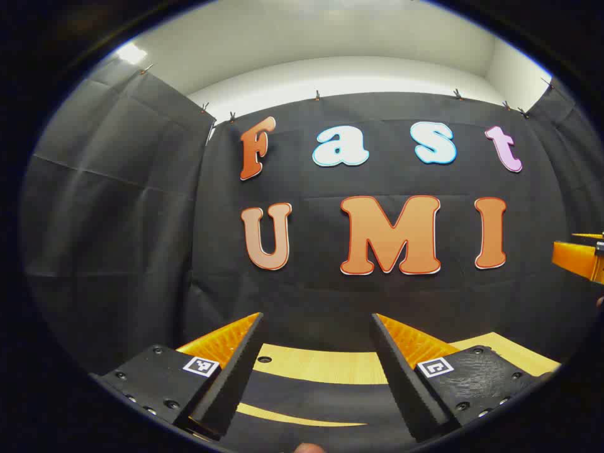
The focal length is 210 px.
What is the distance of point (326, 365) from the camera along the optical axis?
59.5cm

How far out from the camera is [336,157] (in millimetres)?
762

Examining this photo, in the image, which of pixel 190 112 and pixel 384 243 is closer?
pixel 384 243

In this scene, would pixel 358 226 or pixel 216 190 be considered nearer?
pixel 358 226

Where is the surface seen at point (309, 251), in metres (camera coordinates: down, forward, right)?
(0.107, 0.760, 0.029)

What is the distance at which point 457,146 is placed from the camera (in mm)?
587

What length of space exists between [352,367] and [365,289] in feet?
1.203

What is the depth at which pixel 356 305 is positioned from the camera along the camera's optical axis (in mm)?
677

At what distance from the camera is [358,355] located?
67.5 centimetres

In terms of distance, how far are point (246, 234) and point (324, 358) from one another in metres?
0.694

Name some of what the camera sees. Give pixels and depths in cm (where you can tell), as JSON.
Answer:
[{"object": "pale wooden counter", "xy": [319, 365], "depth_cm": 59.6}, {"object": "black cloth wall", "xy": [124, 207]}]

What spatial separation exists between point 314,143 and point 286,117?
0.261 meters

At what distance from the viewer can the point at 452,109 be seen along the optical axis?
1.952 feet

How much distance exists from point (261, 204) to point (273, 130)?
0.435 m

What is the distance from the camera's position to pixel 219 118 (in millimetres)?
1071

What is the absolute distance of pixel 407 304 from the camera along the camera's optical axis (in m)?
0.618

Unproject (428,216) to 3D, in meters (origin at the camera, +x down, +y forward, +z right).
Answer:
(-0.045, 0.618, 0.449)
